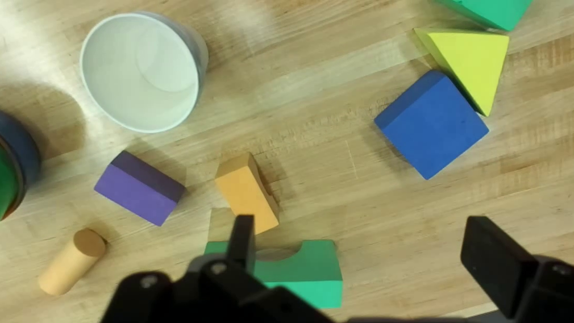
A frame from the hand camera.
Q1. Reading the picture as a north-up map, is the three-sided yellow wedge further south than the orange arch?
A) yes B) no
A1. B) no

Q2. If you spun the picture half a turn, which of the square-edged blue block near (x=432, y=127) or the orange arch would sit lower in the frame?
A) the square-edged blue block B) the orange arch
A2. A) the square-edged blue block

Q3. If this photo were rotated 360 degrees, which side would the square-edged blue block near (x=432, y=127) be on, left or right?
A) right B) left
A3. A) right

Q4. A caption banner slides in from one edge of the photo. From which edge, bottom or top, must it come to cover the square-edged blue block near (x=432, y=127) before the three-sided yellow wedge?
A) bottom B) top
A4. A) bottom

Q5. To move the view from the plain oblong purple block near (x=136, y=193) over to the three-sided yellow wedge, should the frame pan right or left?
A) right B) left
A5. A) right

Q6. To widen the gap between the square-edged blue block near (x=432, y=127) and the orange arch by nudging only the orange arch, which side of the orange arch do you touch, left or right, in the camera's view?
A) right B) left
A6. A) right

